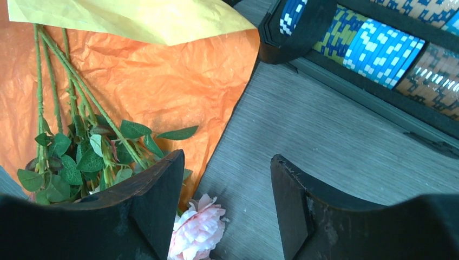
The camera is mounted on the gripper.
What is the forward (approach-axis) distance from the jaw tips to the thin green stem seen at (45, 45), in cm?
24.7 centimetres
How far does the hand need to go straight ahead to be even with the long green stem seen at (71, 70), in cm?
20.1 centimetres
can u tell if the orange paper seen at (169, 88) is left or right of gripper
left
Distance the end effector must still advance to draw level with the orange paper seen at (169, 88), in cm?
14.9 centimetres
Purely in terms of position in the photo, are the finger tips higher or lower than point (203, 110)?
lower
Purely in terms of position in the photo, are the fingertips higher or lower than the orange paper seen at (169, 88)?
lower
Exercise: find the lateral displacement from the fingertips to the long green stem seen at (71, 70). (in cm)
23.1 centimetres left
